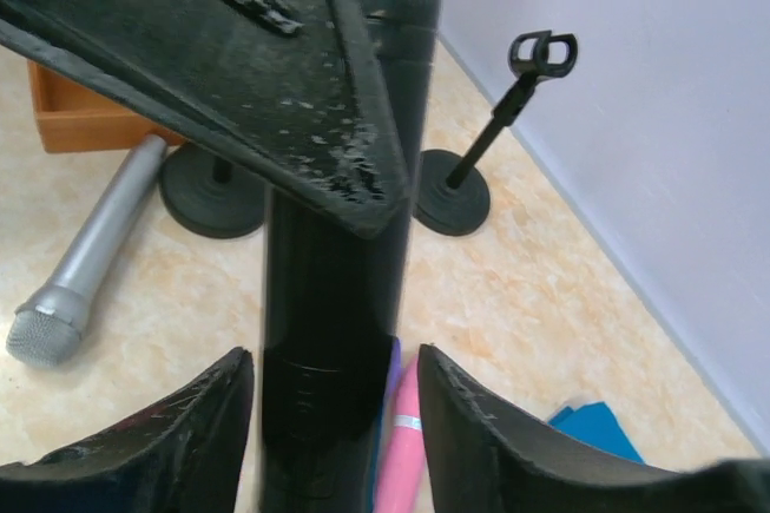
Does the TCP fall short of the pink microphone at 399,480 after 41 millimetres along its heading? Write 1 for yes and 0 for no.
Answer:
1
How far is the pink microphone at 399,480 laterally from where the fingertips are? Roughly is fine.
Answer:
44 millimetres right
